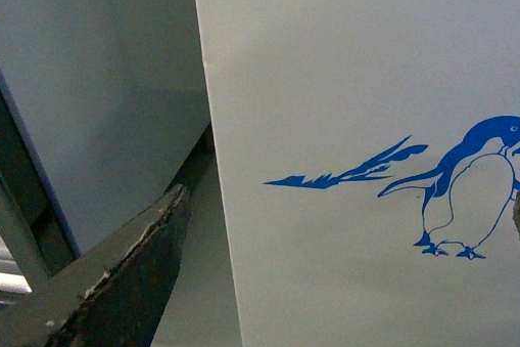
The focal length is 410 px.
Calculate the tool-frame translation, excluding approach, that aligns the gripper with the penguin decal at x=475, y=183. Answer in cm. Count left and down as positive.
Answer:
-9.9, +10.6
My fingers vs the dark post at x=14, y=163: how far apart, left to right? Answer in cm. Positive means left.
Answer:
+30.7
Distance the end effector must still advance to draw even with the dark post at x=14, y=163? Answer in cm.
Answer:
24.8
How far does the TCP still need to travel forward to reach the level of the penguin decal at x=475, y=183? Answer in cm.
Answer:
13.7
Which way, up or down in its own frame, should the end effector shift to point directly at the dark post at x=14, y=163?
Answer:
down
